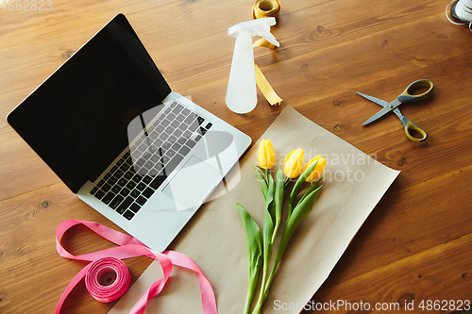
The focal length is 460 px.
| the pink ribbon spool width (real) | 85 mm |
| width of the open laptop | 287 mm |
| larger by longest dimension, the open laptop vs the scissors | the open laptop |
| bigger of the laptop keyboard and the white spray bottle | the laptop keyboard |
